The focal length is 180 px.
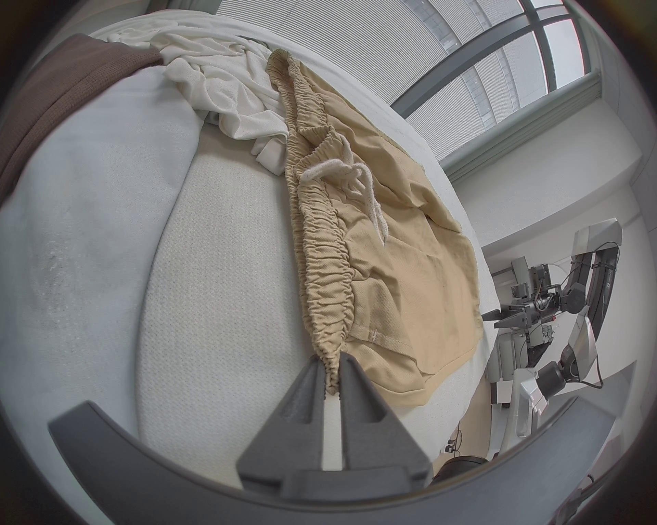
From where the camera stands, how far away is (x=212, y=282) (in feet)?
0.26

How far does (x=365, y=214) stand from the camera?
138 millimetres

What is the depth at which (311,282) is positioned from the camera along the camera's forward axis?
9.2 centimetres

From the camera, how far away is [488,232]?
1.36 m

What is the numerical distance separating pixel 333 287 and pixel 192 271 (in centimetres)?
7.4

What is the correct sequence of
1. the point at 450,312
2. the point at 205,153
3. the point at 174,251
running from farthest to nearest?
the point at 450,312 > the point at 205,153 > the point at 174,251

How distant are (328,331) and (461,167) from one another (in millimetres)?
2037

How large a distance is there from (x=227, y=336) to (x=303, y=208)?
83 mm

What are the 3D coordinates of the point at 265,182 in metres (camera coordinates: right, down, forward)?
(-0.047, -0.061, 0.122)

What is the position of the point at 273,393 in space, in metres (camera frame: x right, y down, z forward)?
(-0.028, 0.067, 0.075)

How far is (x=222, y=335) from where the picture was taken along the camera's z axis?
0.242 feet

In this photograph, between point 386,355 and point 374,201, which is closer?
point 386,355

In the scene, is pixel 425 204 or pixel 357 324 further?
pixel 425 204

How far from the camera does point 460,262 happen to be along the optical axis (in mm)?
309

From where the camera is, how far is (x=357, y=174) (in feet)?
0.41

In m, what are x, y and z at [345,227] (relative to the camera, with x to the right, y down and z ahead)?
(0.012, -0.024, 0.119)

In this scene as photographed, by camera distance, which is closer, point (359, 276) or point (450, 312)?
point (359, 276)

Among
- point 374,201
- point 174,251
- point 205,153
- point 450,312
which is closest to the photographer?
point 174,251

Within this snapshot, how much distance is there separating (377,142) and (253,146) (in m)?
0.11

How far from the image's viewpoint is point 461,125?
1036 millimetres

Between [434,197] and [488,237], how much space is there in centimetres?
184.4

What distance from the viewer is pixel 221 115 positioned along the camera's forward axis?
0.284ft

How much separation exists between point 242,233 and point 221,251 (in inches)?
0.66
